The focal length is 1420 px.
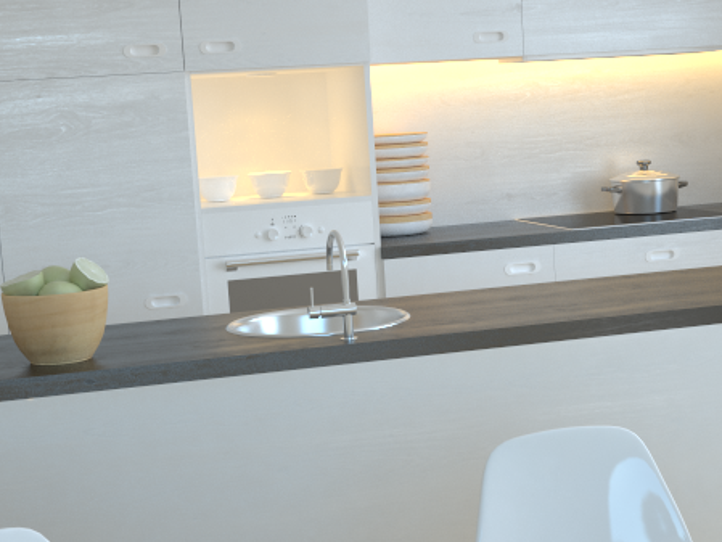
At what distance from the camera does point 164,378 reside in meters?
2.72

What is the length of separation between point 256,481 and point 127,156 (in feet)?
6.23

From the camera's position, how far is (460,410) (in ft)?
9.42

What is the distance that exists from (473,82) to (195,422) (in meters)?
2.85

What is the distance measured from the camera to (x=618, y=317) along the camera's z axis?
2938 millimetres

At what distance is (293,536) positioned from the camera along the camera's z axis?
281 cm

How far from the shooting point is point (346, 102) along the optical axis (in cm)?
489

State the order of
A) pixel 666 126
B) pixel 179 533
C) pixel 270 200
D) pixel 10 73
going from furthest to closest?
pixel 666 126
pixel 270 200
pixel 10 73
pixel 179 533

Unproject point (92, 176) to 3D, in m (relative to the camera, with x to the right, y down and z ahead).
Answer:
(-0.83, -0.29, 4.42)

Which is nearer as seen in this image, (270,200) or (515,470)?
(515,470)

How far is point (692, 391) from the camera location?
2998 millimetres

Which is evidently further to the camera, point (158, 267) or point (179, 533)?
point (158, 267)

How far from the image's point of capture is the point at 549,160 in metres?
5.41

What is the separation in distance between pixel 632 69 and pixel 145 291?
7.03ft

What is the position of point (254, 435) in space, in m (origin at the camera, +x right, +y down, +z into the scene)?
(-0.21, 0.32, 2.77)

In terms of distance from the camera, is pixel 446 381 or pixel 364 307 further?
pixel 364 307

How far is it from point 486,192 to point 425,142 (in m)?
0.43

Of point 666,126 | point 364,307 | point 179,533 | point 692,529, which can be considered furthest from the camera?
point 666,126

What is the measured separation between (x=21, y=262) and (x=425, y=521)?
6.53ft

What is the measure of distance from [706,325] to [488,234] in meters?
1.95

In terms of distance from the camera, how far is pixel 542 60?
17.2 feet

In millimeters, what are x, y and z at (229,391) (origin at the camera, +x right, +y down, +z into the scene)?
(-254, 233, 2751)

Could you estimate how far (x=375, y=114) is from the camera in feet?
17.1
